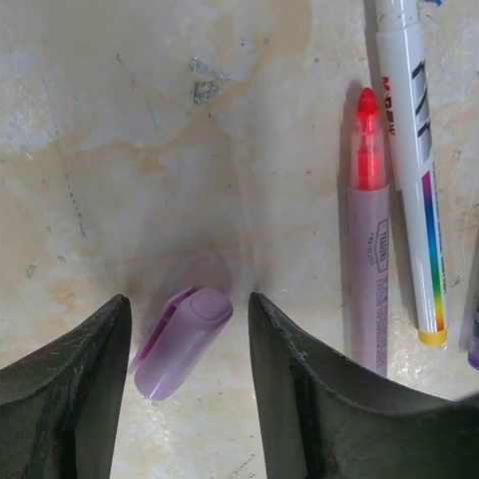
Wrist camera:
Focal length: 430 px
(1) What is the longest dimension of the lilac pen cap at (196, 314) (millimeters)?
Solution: 43 mm
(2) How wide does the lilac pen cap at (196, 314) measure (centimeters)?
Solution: 1.9 cm
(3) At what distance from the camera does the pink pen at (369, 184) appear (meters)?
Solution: 0.116 m
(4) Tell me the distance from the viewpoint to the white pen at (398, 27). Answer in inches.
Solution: 3.9 in
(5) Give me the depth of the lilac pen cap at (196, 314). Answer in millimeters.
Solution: 133 mm
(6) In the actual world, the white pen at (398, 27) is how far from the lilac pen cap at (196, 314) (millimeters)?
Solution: 92 mm
